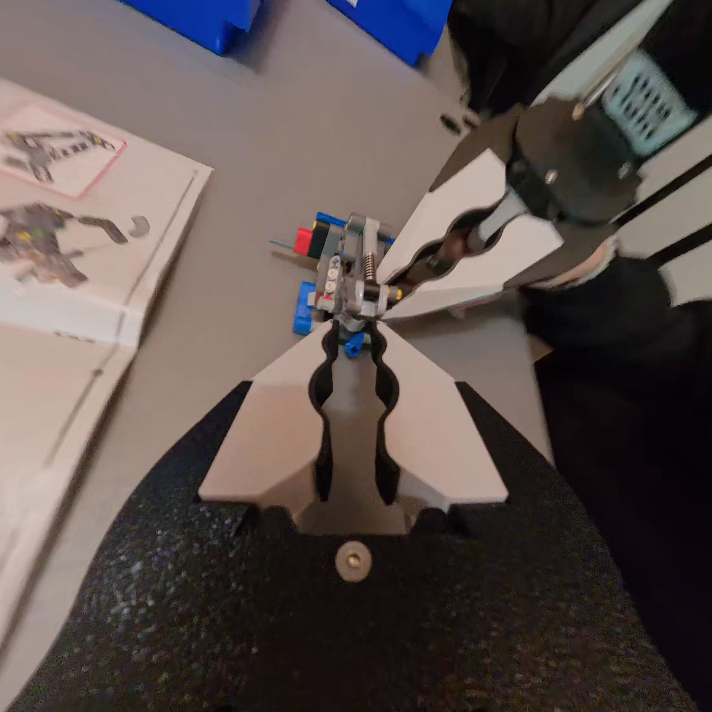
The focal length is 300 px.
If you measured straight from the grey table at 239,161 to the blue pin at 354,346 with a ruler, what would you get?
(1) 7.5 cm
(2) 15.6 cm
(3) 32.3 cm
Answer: (2) 15.6 cm
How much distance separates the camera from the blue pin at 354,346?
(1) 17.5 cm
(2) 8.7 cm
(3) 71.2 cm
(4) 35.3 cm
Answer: (1) 17.5 cm
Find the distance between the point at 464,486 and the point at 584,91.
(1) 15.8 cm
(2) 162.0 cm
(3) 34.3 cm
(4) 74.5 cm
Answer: (2) 162.0 cm
